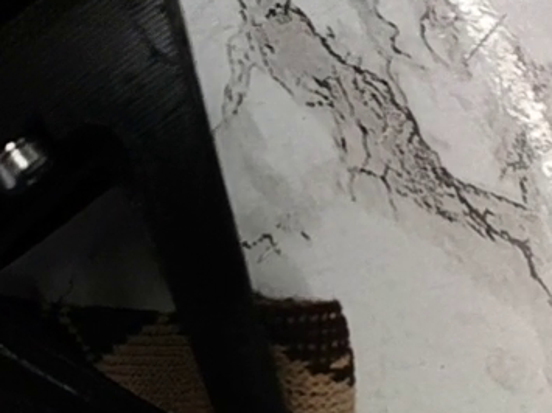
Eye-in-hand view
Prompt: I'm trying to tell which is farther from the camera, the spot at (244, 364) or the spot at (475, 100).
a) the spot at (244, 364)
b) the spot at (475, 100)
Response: b

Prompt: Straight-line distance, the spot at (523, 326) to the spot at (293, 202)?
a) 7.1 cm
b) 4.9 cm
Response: b

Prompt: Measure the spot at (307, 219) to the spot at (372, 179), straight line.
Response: 1.5 cm

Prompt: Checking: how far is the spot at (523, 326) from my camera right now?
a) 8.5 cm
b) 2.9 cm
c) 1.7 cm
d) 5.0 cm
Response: a

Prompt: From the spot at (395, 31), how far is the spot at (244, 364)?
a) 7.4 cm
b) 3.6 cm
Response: a

